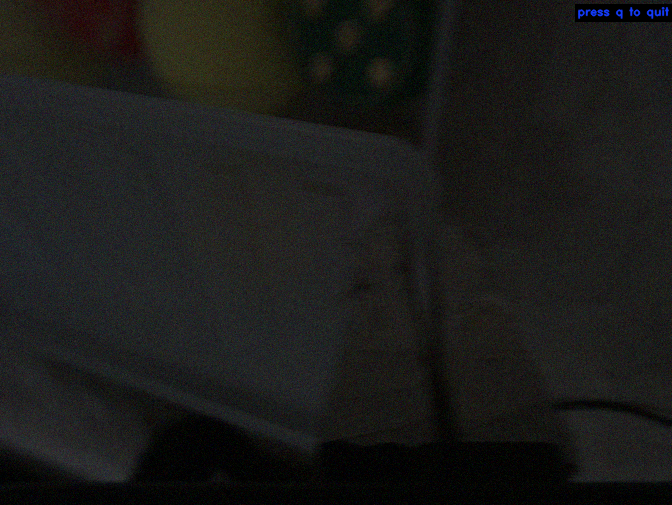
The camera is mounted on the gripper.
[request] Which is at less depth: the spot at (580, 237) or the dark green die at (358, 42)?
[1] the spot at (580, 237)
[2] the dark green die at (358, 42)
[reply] 2
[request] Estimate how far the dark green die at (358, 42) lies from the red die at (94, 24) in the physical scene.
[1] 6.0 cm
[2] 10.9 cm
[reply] 2
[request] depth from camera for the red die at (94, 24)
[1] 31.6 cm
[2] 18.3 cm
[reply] 2
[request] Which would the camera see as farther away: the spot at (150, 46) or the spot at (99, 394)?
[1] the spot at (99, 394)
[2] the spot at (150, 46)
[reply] 1
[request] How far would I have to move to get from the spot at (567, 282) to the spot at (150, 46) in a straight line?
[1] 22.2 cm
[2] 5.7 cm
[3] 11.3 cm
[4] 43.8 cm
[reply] 1
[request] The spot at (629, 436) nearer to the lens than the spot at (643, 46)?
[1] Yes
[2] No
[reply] 2
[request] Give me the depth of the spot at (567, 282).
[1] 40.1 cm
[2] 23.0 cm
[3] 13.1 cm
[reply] 2
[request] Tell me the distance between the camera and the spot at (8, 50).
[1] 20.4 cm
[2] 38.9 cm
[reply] 1
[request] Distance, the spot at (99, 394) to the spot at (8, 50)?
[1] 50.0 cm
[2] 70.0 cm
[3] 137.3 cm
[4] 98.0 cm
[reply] 1
